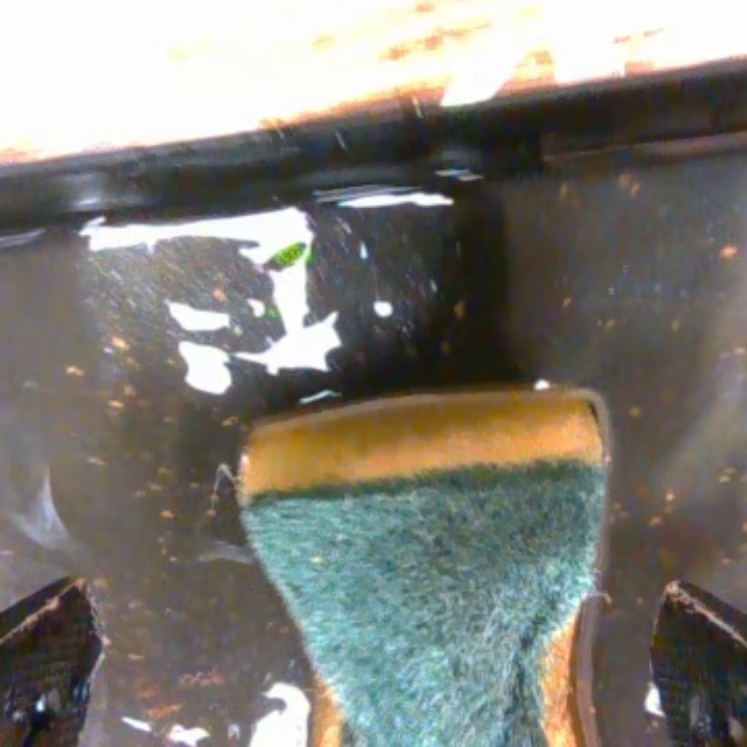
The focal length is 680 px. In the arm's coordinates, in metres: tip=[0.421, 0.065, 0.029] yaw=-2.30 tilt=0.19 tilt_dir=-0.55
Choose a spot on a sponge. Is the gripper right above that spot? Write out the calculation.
Sponge: at (428, 561)
Going straight down, the gripper lands at: (372, 587)
Error right in the image ~ 0.009 m
Error up in the image ~ 0.005 m
Image right, in the arm's axes = (cos(yaw), sin(yaw)) = (cos(-2.30), sin(-2.30)) = (-0.666, -0.746)
Image up, in the arm's axes = (-sin(yaw), cos(yaw)) = (0.746, -0.666)
Move = error right * image right + error up * image up = 0.009 * (-0.666, -0.746) + 0.005 * (0.746, -0.666) = (-0.002, -0.010) m
New position = tip + move = (0.421, 0.065) + (-0.002, -0.010) = (0.419, 0.055) m
Length of the move = sqrt((-0.002)**2 + (-0.010)**2) = 0.010 m
Lined up (within 0.02 m)? 0.010 < 0.02, so yes
